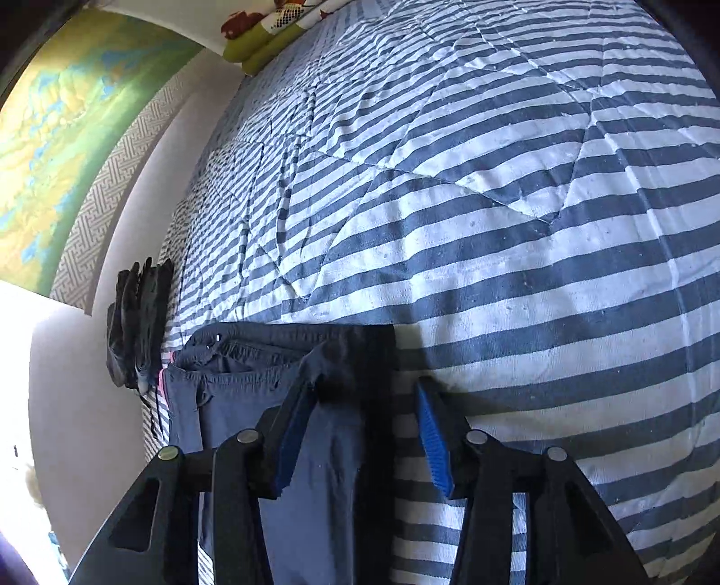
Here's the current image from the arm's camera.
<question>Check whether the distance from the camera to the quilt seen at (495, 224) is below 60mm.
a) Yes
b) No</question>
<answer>b</answer>
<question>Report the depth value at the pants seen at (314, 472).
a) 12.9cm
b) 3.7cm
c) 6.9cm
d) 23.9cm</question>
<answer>a</answer>
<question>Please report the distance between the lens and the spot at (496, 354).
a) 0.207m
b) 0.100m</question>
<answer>b</answer>
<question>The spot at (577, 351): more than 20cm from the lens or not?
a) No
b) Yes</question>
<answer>a</answer>
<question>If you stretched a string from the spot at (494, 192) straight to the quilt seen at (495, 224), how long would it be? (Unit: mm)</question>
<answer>17mm</answer>
